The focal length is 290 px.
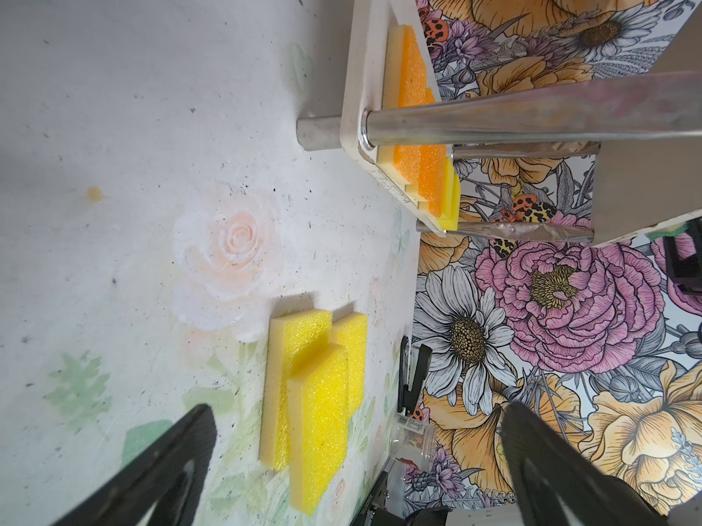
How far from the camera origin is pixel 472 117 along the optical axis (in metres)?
0.195

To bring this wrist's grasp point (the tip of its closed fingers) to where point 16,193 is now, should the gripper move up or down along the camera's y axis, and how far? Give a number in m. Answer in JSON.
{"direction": "up", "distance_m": 0.073}

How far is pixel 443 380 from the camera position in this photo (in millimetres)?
769

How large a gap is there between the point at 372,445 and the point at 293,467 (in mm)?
315

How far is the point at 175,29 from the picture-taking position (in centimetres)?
16.1

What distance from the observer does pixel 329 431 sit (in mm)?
269

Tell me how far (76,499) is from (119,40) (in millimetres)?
200

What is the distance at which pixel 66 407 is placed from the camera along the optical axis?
0.446ft

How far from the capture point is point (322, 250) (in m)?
0.315

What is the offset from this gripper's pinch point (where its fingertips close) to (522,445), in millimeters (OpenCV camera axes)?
(46, 2, -11)

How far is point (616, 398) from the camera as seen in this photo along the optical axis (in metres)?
0.609

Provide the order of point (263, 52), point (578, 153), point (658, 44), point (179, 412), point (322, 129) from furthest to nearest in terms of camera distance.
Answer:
point (578, 153) → point (658, 44) → point (322, 129) → point (263, 52) → point (179, 412)

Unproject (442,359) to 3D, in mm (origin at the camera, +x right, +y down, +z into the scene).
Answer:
(241, 235, 771)

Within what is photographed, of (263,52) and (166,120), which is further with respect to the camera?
(263,52)

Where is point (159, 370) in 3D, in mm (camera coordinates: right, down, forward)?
(-107, 56, 171)

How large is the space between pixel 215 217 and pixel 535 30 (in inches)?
22.34

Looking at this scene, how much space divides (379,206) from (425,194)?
0.338 feet

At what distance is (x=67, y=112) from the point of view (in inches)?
4.94

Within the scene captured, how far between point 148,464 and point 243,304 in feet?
0.507

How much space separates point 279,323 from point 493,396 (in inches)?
26.44

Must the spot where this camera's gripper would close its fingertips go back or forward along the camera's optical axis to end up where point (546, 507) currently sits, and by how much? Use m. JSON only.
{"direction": "back", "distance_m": 0.017}

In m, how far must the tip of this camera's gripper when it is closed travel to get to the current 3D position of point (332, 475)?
0.234

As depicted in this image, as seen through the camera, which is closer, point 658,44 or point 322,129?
point 322,129

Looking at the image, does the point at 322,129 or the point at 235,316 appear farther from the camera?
the point at 322,129

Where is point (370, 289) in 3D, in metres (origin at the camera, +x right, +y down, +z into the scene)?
(0.031, 0.037, 0.452)

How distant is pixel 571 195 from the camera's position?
65.1 centimetres

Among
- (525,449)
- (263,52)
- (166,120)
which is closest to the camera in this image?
(525,449)
